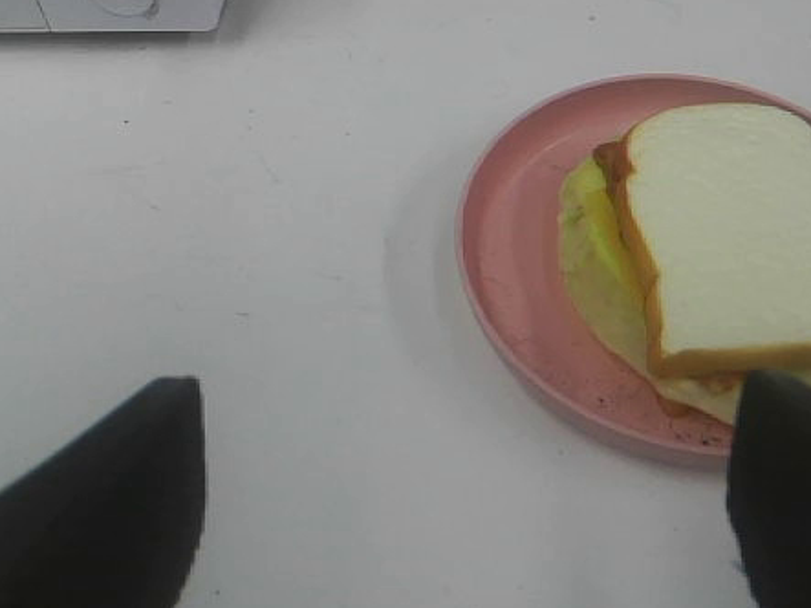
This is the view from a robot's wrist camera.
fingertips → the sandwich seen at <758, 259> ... 28.2 centimeters.
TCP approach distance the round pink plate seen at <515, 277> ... 28.3 centimeters.
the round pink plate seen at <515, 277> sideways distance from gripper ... Right 2.8 centimeters.
